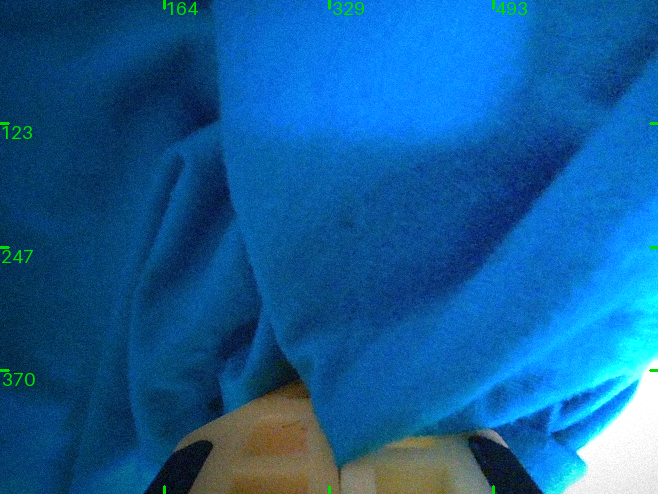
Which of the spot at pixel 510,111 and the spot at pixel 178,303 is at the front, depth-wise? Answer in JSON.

{"result": "spot at pixel 510,111"}

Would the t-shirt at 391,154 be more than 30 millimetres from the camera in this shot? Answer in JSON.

{"result": true}

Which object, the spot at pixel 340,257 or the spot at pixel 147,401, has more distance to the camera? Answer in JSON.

{"result": "spot at pixel 147,401"}

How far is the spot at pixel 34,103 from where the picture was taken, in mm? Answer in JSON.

{"result_mm": 84}

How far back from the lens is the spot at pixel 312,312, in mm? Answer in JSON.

{"result_mm": 72}

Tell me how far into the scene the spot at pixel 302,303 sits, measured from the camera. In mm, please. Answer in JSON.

{"result_mm": 72}

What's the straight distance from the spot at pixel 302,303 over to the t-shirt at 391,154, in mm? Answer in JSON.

{"result_mm": 30}

